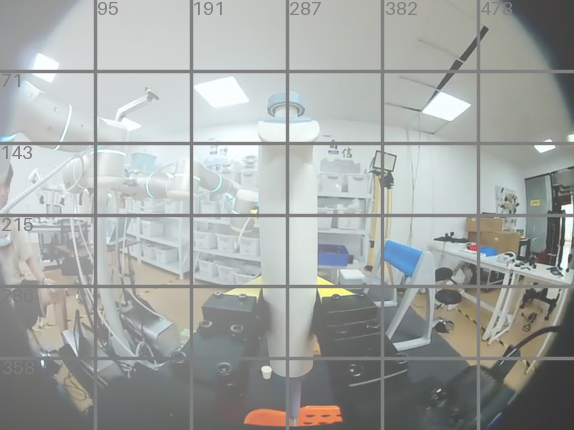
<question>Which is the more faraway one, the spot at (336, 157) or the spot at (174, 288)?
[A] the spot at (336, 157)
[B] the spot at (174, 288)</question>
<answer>A</answer>
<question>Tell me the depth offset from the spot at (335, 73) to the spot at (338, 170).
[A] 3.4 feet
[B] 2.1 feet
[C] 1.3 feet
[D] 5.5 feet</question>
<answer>A</answer>
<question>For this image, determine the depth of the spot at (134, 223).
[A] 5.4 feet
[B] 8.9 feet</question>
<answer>B</answer>
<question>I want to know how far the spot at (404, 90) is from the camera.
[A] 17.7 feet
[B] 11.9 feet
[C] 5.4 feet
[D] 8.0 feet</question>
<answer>C</answer>
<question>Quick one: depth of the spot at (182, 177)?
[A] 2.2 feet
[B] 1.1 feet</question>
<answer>A</answer>
